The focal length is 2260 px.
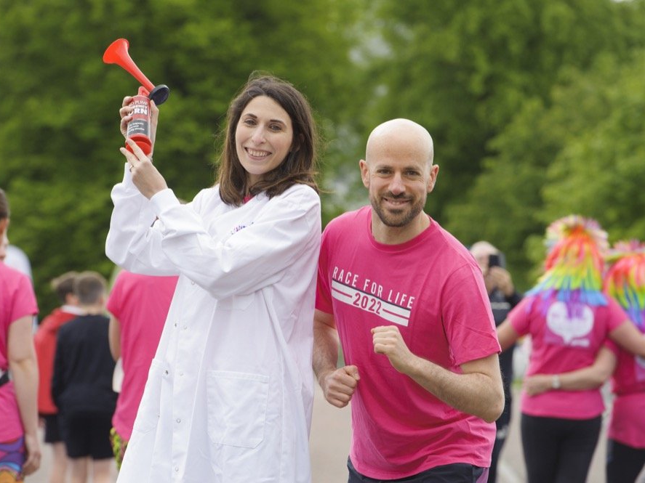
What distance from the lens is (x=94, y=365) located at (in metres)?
17.2

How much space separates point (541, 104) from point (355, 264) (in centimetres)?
6580

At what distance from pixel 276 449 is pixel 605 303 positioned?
7.17 metres

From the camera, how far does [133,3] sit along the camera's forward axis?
60.3 metres

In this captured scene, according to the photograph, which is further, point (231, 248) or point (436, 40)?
point (436, 40)

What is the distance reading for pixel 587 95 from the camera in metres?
70.9

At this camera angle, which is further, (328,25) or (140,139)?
(328,25)

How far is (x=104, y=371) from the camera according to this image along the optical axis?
17132 mm

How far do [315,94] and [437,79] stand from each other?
15674mm

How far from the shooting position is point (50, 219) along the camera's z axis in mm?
59744

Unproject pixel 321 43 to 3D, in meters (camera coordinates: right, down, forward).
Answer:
(-0.02, -5.73, 65.25)

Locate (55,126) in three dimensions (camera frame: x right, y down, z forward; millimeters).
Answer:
(-7019, -3022, 59370)

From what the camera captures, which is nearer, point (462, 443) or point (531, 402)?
point (462, 443)

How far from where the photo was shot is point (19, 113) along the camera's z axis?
201 ft

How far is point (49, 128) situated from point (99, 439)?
148 ft

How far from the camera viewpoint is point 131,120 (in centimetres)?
861

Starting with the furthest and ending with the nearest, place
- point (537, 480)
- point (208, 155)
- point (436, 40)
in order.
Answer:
point (436, 40) → point (208, 155) → point (537, 480)

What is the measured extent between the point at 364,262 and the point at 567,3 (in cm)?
6923

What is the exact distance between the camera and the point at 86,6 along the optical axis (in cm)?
6059

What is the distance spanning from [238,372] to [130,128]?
1.14 meters

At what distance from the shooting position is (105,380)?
17.1 m

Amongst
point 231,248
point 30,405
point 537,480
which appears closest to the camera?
point 231,248

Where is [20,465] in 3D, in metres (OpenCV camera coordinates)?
(-1.58, 1.17, 11.82)
